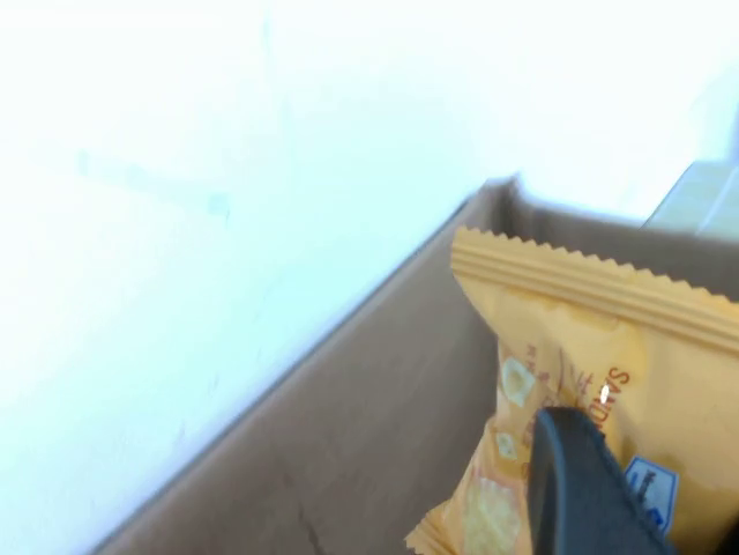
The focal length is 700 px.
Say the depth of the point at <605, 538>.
Somewhere near 7.5 centimeters.
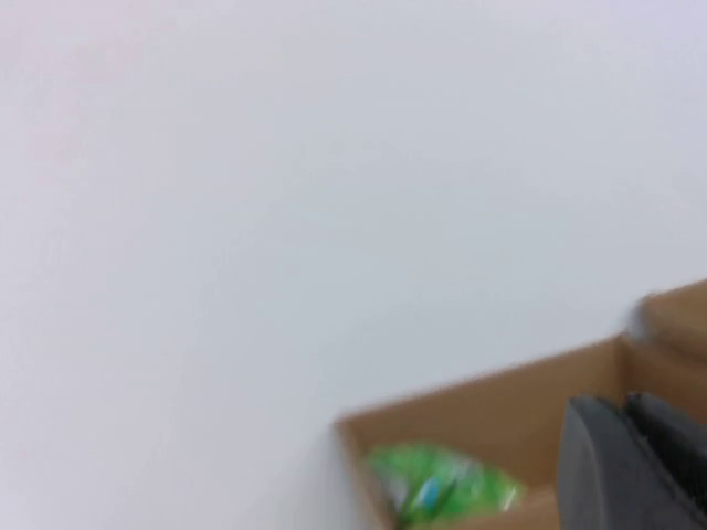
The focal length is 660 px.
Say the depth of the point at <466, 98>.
Somewhere near 58.7 centimeters.
